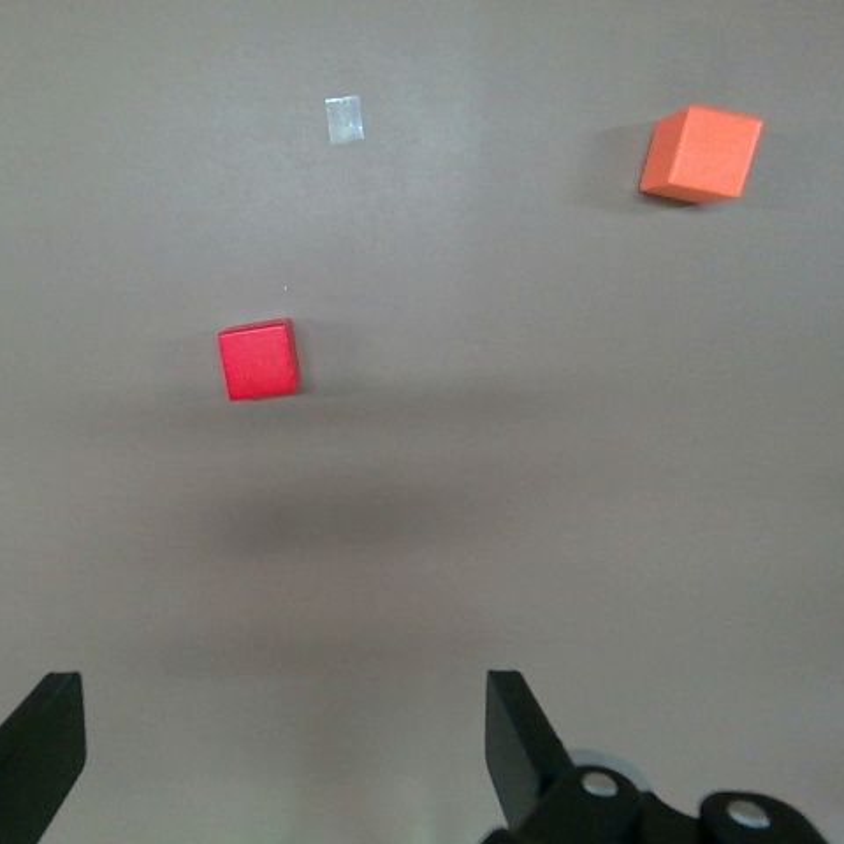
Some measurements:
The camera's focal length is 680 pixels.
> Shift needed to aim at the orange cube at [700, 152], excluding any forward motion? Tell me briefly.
25.3 cm to the right and 21.9 cm up, roughly.
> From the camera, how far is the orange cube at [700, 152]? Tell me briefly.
44.2 cm.
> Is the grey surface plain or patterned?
Mostly plain
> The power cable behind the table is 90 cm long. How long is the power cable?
The power cable is 90 cm long.
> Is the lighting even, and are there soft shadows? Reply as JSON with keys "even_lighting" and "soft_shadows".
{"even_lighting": false, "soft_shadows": true}
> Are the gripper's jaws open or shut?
Open
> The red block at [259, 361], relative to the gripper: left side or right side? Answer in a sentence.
For the red block at [259, 361], it's left.
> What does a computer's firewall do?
It monitors network traffic and blocks connections that break its security rules.
